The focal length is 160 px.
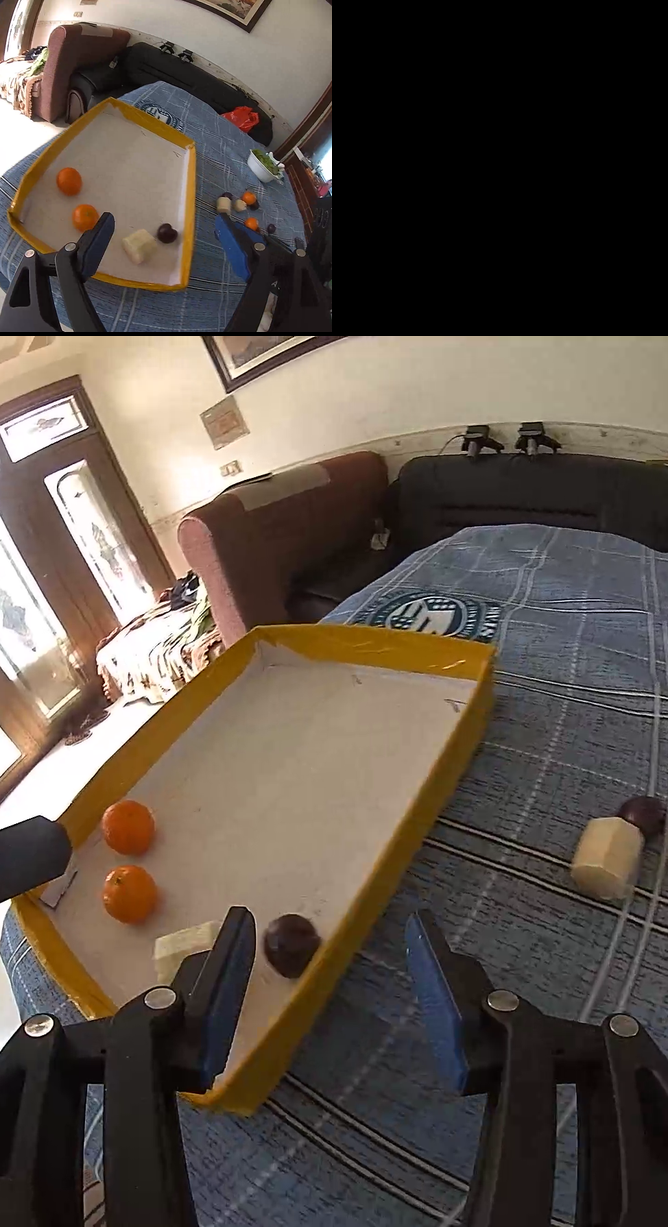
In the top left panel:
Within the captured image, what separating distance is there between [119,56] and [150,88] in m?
1.242

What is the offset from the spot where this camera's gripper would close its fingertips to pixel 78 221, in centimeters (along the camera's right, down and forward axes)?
(-10.0, 2.4, 2.5)

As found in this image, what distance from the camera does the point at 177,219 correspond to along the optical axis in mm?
253

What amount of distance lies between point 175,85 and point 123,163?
4.616ft

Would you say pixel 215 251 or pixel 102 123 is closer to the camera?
pixel 215 251

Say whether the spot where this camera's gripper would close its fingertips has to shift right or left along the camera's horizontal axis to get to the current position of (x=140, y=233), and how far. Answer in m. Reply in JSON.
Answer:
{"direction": "left", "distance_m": 0.031}

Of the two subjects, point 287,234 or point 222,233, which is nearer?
point 222,233

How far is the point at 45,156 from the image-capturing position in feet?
0.555

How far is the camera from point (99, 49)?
1.053m

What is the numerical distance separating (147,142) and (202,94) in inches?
52.41

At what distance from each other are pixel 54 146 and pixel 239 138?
71.1cm

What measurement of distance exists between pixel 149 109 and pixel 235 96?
4.504 ft

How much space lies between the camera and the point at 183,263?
0.589 feet

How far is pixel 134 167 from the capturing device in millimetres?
284

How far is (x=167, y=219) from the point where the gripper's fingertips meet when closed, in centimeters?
12.6

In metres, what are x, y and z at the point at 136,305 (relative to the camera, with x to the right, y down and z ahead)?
(-0.035, 0.169, 0.132)

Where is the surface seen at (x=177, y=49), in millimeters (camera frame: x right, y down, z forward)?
(126, -1289, 1392)

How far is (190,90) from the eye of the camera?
1.430m

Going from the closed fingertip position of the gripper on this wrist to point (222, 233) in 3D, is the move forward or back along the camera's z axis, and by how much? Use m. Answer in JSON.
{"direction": "back", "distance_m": 0.033}

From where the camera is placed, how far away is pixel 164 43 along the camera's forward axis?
130.6cm

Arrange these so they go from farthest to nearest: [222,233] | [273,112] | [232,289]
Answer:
[273,112]
[232,289]
[222,233]

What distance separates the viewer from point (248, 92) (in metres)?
1.506

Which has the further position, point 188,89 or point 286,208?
point 188,89

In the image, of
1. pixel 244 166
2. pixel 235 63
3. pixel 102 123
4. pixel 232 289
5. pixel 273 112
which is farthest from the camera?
pixel 273 112

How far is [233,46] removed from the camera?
4.019 ft

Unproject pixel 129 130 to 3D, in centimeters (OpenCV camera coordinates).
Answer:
(-8.3, -8.1, 34.3)

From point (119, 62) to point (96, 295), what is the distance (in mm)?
1792
